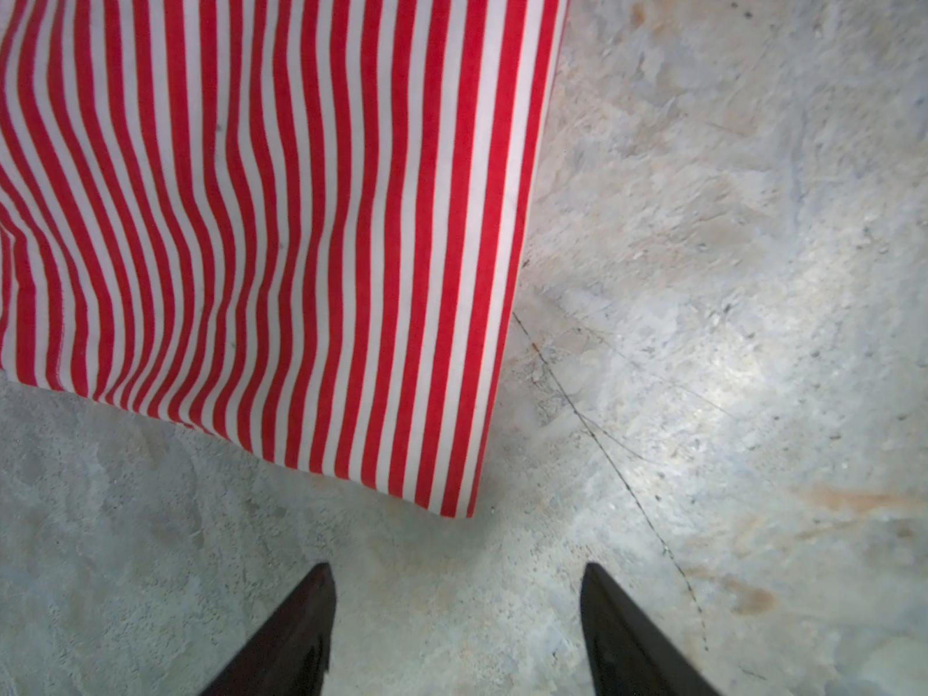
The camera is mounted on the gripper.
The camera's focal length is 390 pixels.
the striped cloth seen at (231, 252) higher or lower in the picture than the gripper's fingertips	Higher
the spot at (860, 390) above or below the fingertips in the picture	Above
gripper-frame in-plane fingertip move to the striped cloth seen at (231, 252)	Left: 82 mm / up: 55 mm
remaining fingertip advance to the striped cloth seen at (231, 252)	84 mm
